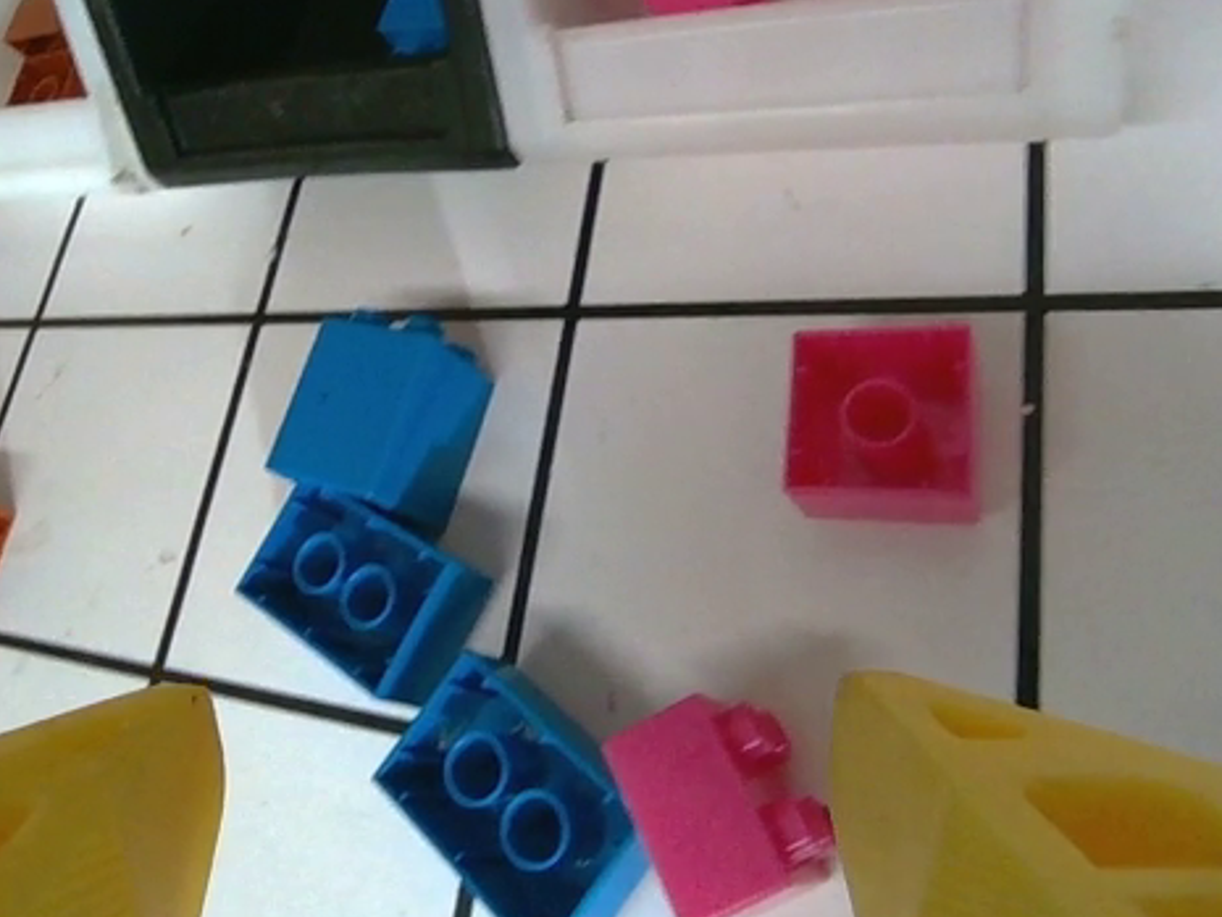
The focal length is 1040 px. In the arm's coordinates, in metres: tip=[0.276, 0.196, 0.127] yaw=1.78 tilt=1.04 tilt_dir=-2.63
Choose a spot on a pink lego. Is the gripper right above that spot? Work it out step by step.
Pink lego: pixel (721, 810)
Going straight down, the gripper lands at: (771, 810)
Gap right in the image ≈ -0.007 m
Gap up in the image ≈ 0.000 m
Image right, in the arm's axes = (cos(yaw), sin(yaw)) = (cos(1.78), sin(1.78)) = (-0.208, 0.978)
Image up, in the arm's axes = (-sin(yaw), cos(yaw)) = (-0.978, -0.208)
Move = gap right × image right + gap up × image up = -0.007 × (-0.208, 0.978) + 0.000 × (-0.978, -0.208) = (0.001, -0.007) m
Goal = tip + move = (0.276, 0.196) + (0.001, -0.007) = (0.277, 0.189) m
Distance to move = √(0.001² + (-0.007)²) = 0.007 m
Lined up (within 0.02 m)? 0.007 < 0.02, so yes
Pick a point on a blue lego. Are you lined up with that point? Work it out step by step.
Blue lego: pixel (511, 800)
Going straight down, the gripper lands at: (771, 810)
Gap right in the image ≈ -0.050 m
Gap up in the image ≈ 0.005 m
Image right, in the arm's axes = (cos(yaw), sin(yaw)) = (cos(1.78), sin(1.78)) = (-0.208, 0.978)
Image up, in the arm's axes = (-sin(yaw), cos(yaw)) = (-0.978, -0.208)
Move = gap right × image right + gap up × image up = -0.050 × (-0.208, 0.978) + 0.005 × (-0.978, -0.208) = (0.006, -0.050) m
Goal = tip + move = (0.276, 0.196) + (0.006, -0.050) = (0.282, 0.146) m
Distance to move = √(0.006² + (-0.050)²) = 0.050 m
Lined up (within 0.02 m)? 0.050 ≥ 0.02, so no
